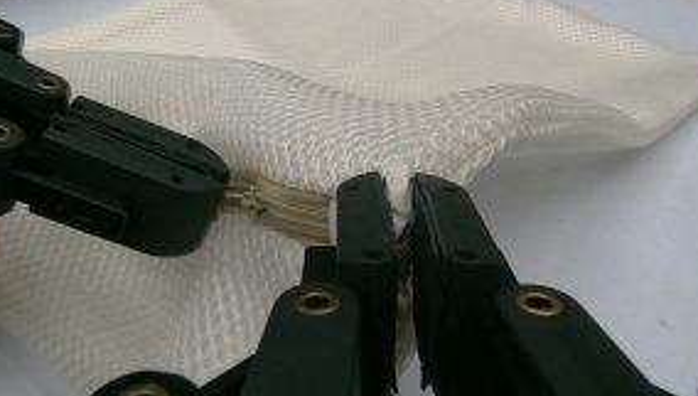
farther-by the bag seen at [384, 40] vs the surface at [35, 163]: 8 in.
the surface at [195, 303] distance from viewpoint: 6 in.
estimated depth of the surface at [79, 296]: 7 in.
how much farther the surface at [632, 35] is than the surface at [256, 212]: 6 in.
